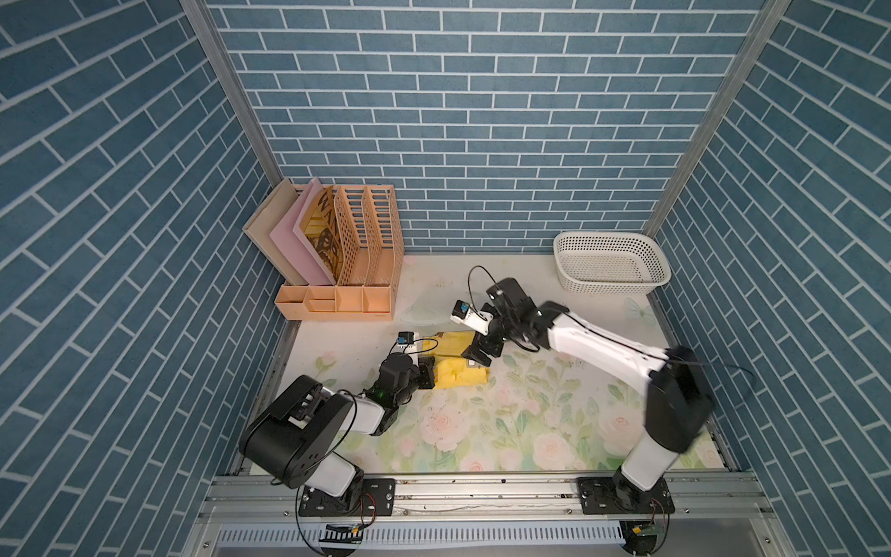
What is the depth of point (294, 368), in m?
0.960
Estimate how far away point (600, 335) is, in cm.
55.0
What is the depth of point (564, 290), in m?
1.124
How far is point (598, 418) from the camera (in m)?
0.867
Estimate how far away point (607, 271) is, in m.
1.181
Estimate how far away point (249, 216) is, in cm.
89.9
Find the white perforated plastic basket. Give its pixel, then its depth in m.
(594, 261), 1.215 m
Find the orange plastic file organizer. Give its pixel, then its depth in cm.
(370, 283), 108.5 cm
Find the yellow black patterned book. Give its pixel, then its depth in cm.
(321, 224), 100.6 cm
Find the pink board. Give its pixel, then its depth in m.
(291, 236), 0.877 m
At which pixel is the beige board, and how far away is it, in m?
(259, 228), 0.883 m
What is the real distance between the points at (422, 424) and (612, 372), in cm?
51.5
